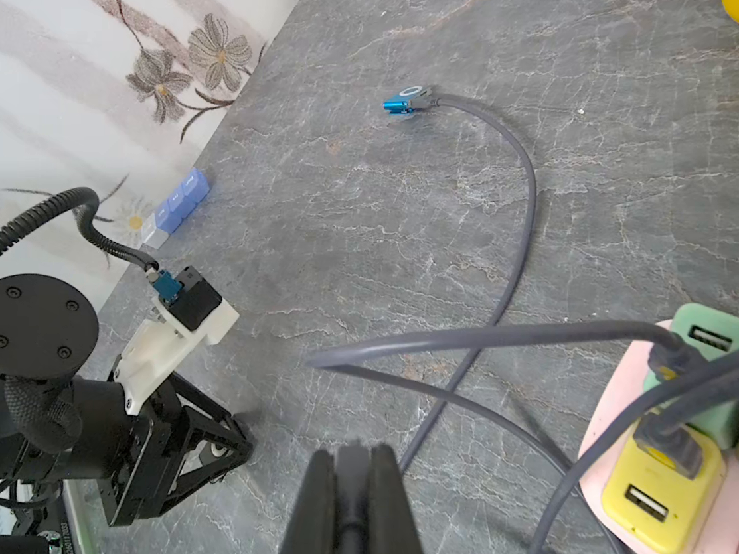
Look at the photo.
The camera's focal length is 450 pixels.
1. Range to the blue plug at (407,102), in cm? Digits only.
40.2
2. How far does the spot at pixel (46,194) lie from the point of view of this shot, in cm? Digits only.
60.3
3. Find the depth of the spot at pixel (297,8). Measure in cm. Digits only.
67.1
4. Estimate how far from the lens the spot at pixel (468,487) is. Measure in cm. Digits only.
27.8
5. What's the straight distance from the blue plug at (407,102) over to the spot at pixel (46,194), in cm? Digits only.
53.4
